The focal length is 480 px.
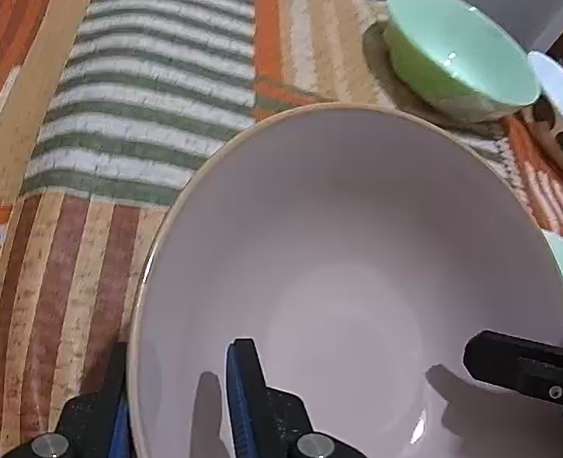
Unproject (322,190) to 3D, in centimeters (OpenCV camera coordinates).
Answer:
(1.4, -1.3, 16.4)

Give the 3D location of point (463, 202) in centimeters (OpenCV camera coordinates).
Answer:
(7.0, -1.0, 17.4)

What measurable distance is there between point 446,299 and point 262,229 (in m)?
0.082

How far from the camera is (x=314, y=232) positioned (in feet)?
0.551

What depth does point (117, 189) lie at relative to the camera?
8.57 inches

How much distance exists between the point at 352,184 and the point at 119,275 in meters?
0.105

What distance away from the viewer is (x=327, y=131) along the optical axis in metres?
0.155

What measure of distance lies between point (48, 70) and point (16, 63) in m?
0.030

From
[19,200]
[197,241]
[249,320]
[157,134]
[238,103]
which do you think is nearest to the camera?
[197,241]

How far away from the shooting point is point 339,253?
0.175 meters

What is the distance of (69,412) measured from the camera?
83mm

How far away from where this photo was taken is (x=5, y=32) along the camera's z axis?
0.938ft

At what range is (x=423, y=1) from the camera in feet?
1.244

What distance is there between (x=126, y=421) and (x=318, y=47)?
0.319m

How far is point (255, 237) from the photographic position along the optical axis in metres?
0.152

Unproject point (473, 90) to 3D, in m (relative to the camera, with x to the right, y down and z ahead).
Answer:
(0.137, -0.094, 0.306)

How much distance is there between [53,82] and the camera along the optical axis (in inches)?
10.20

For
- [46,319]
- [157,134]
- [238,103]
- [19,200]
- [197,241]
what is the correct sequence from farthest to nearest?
[238,103] > [157,134] > [19,200] > [46,319] > [197,241]

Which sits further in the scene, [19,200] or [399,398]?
[19,200]

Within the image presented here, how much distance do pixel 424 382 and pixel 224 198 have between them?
0.107 meters

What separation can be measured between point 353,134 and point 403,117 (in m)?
0.020

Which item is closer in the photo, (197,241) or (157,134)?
(197,241)

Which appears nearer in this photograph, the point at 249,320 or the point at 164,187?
the point at 249,320
